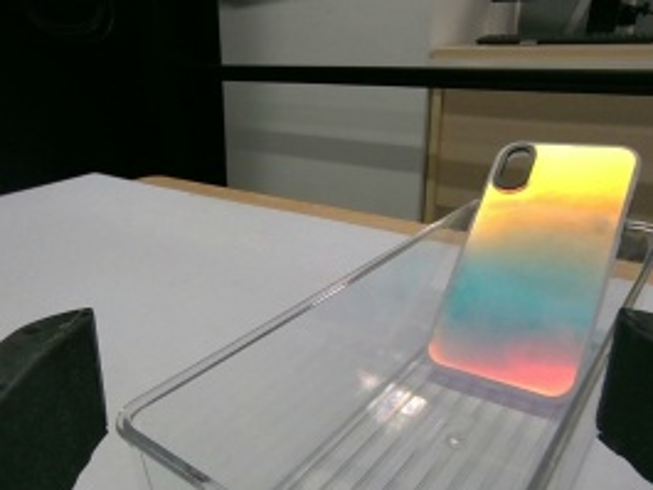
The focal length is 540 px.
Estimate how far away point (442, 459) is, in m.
0.22
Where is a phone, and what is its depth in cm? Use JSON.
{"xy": [511, 338], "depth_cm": 26.0}
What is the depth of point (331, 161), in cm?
165.5
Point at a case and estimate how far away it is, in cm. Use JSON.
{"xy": [348, 469], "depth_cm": 22.1}
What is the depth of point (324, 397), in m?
0.23
